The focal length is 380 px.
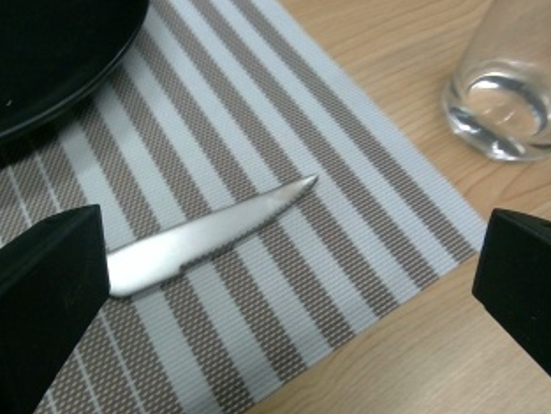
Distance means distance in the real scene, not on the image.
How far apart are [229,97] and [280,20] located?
71mm

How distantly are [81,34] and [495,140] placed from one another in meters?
0.219

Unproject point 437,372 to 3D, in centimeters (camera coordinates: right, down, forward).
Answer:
(6.1, 6.2, 14.6)

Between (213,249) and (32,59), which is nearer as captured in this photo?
(213,249)

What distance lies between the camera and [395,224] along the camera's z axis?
0.173 m

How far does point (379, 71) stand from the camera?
22.0 centimetres

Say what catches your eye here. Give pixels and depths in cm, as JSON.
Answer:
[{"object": "table knife", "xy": [208, 235], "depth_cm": 15.7}, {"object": "striped placemat", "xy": [340, 226], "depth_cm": 17.0}]

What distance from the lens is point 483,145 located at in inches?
7.66

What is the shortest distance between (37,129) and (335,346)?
168 mm

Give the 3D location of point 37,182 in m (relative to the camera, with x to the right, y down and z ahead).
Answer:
(-0.106, -0.011, 0.165)

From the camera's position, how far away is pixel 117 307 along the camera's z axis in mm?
143

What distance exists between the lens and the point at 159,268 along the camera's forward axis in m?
0.148

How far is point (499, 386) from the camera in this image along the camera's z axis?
0.478 feet

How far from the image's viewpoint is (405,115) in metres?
0.206

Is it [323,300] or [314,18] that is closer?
[323,300]

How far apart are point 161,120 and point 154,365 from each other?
114 millimetres

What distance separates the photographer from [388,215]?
17.5cm

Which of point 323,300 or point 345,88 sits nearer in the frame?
point 323,300
